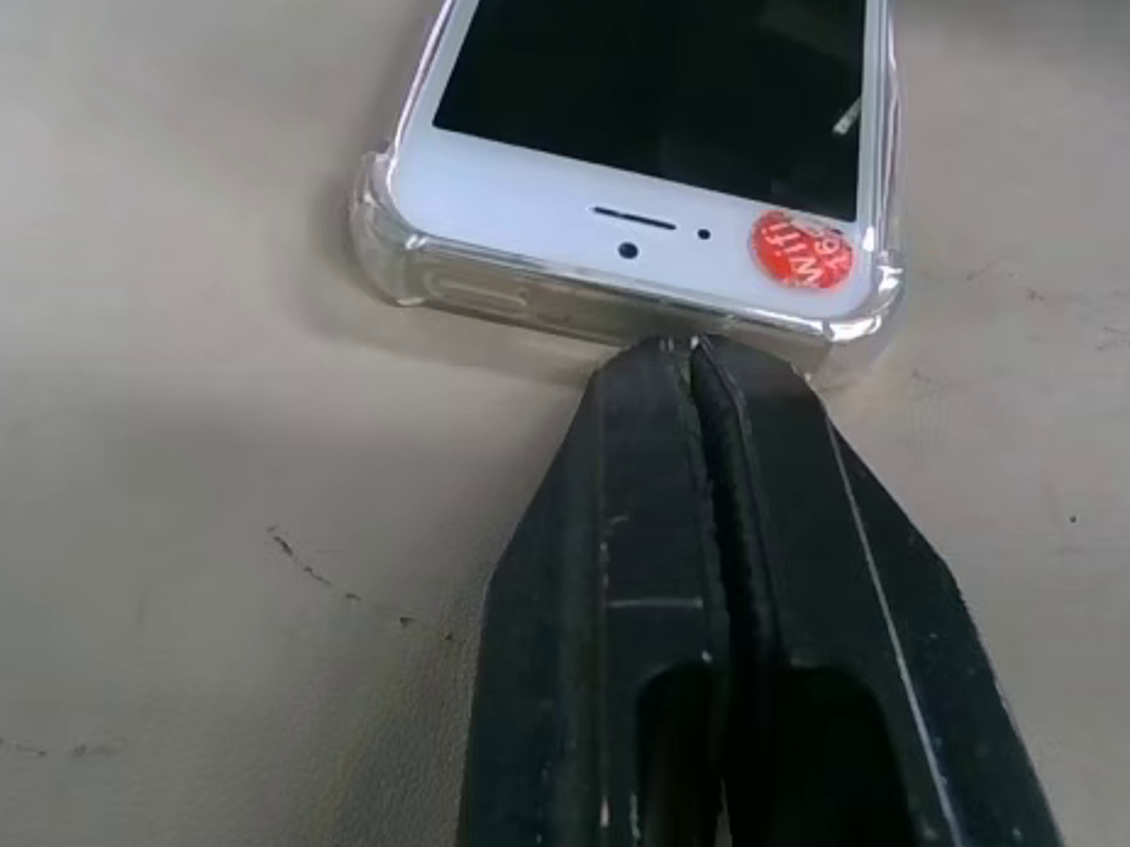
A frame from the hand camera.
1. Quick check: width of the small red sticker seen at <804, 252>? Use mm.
11
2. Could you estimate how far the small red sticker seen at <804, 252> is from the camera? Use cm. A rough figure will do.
11
